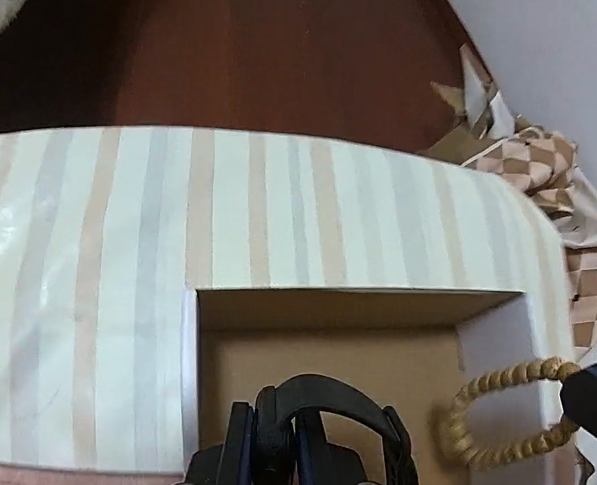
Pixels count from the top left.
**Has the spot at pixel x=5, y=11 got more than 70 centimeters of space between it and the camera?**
No

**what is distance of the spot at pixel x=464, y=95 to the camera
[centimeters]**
~76.6 centimeters

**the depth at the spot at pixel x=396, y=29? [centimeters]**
~115.7 centimeters

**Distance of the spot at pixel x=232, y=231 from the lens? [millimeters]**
~245 millimeters

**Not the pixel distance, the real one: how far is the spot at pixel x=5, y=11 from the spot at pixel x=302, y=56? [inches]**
~29.7 inches

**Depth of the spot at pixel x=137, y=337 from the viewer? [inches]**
~8.1 inches

